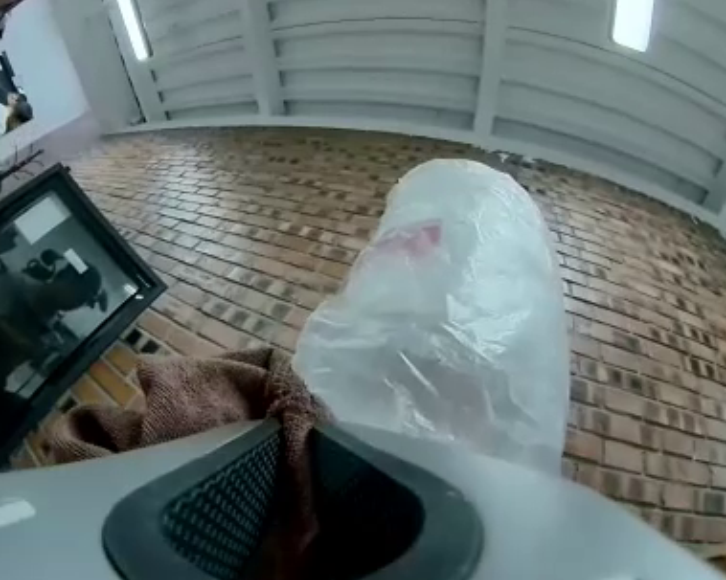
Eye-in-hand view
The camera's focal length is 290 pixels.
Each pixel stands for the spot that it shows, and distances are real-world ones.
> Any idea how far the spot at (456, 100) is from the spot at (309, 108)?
109.7cm
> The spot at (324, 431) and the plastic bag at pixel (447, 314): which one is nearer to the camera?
The spot at (324, 431)
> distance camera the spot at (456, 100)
165.0cm
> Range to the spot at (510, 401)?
17.5cm
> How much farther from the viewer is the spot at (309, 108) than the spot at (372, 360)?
180.5cm
